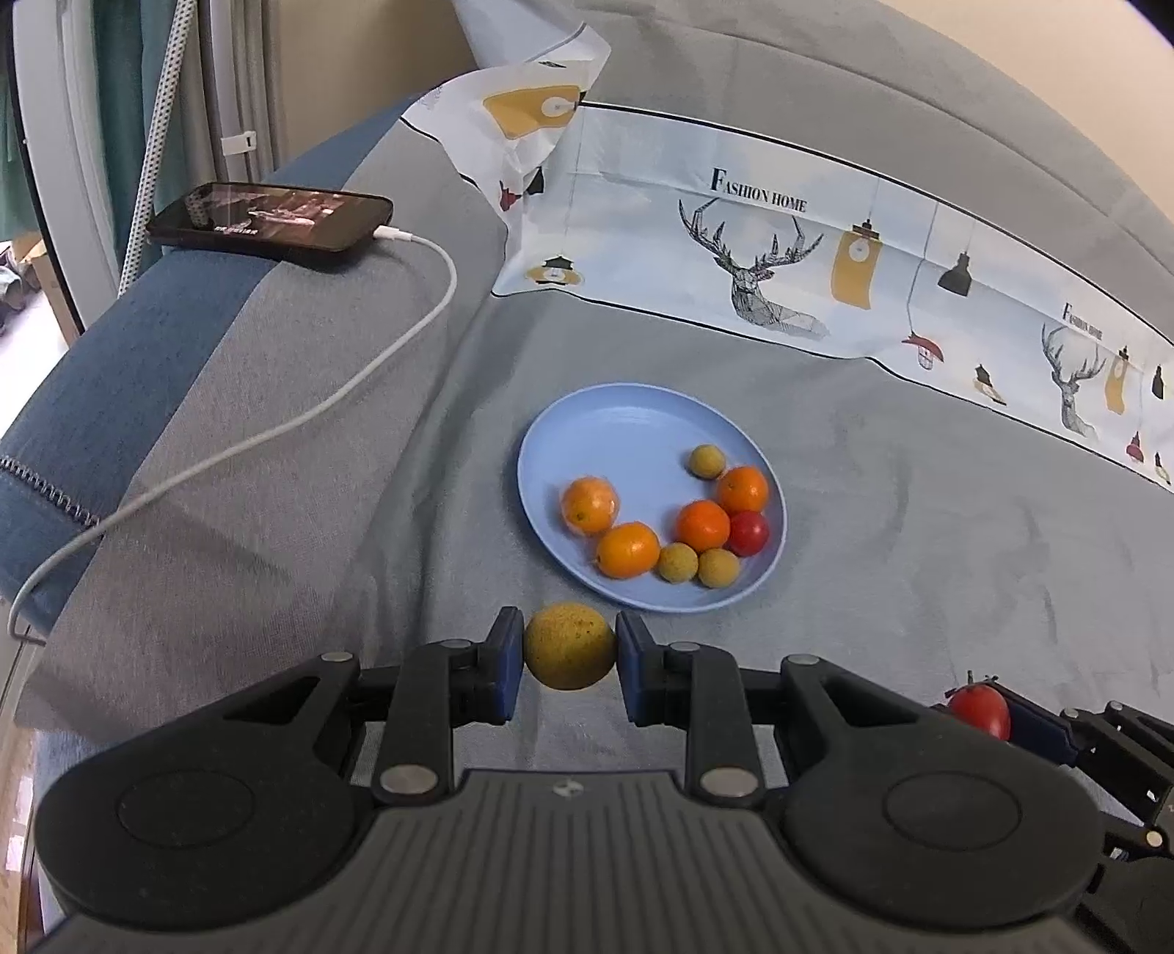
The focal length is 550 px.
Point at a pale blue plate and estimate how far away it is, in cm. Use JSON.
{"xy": [633, 435], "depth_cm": 42.1}
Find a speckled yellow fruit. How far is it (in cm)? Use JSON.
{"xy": [569, 647], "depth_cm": 12.6}
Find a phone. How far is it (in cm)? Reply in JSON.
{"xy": [307, 227], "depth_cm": 26.1}
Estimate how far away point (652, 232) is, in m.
0.619
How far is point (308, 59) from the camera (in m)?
0.616
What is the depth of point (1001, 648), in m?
0.348
